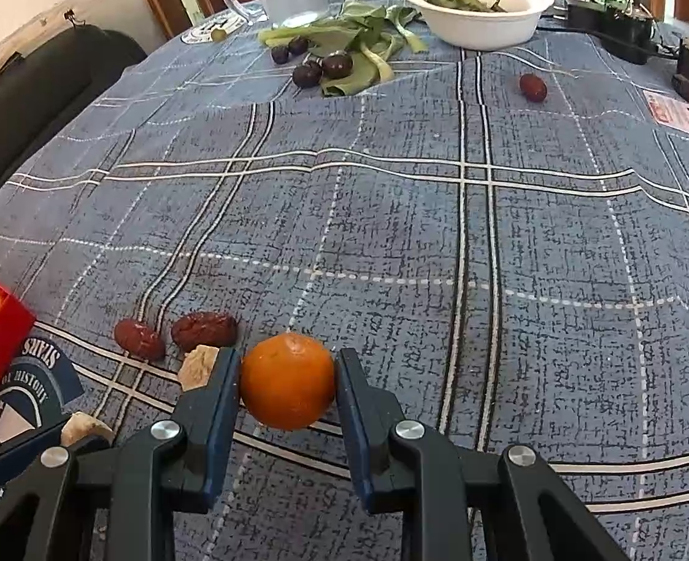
sensor-to-point (223,426) distance - 8.3 centimeters.
distance between point (484,426) and point (223,426) - 9.1 centimeters.
range point (10,251) to point (361,54) - 38.2 centimeters.
